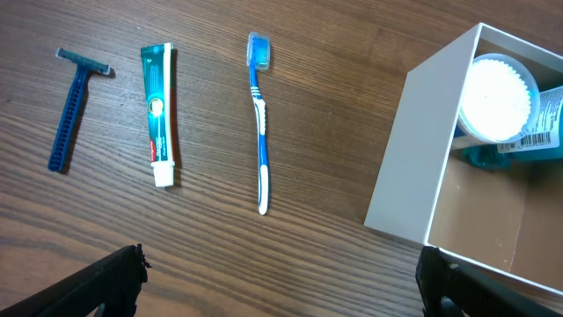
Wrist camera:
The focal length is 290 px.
If the left and right halves of the photo were swapped, would the toothpaste tube end up in the right half? Answer: yes
Should someone behind the camera, looking the same way, grab the toothpaste tube with their left or right hand to avoid reaching across their body? Answer: left
